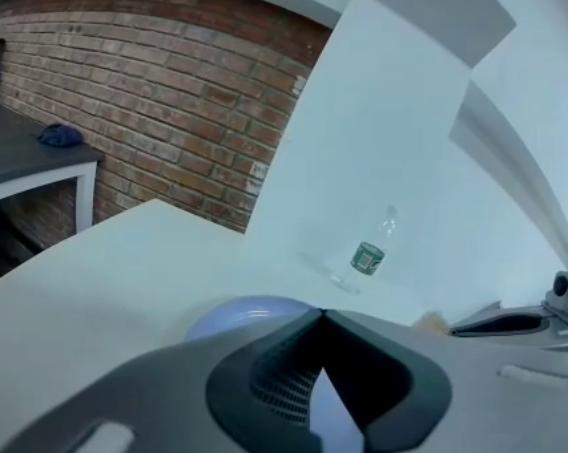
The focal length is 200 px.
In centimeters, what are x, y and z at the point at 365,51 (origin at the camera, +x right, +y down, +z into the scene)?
(18.0, -42.8, 35.8)

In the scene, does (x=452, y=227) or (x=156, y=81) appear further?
(x=452, y=227)

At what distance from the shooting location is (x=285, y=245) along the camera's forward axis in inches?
21.09

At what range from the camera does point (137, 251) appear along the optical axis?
1.043ft

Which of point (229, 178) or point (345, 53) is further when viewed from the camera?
point (229, 178)

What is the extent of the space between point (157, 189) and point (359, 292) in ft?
2.462

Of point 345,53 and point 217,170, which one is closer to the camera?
point 345,53

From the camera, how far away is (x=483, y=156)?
1.967 feet

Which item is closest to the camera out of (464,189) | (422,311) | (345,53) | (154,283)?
(154,283)

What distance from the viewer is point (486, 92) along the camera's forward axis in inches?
14.51

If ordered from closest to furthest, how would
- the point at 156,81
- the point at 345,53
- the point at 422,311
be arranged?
the point at 345,53 < the point at 422,311 < the point at 156,81

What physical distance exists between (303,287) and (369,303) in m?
0.170

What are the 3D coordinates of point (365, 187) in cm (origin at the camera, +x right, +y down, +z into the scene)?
(20.6, -9.9, 47.7)

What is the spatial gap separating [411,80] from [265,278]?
0.598 m

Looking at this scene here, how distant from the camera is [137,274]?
0.279 meters

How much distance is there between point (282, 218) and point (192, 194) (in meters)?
0.383

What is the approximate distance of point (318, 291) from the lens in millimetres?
421

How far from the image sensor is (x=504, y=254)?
0.789 m

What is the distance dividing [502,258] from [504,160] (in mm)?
638

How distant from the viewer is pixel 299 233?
524 mm

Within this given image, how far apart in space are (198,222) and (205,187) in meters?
0.236

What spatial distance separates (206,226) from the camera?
0.496 metres

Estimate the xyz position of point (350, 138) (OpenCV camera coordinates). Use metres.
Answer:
(0.156, -0.213, 0.438)
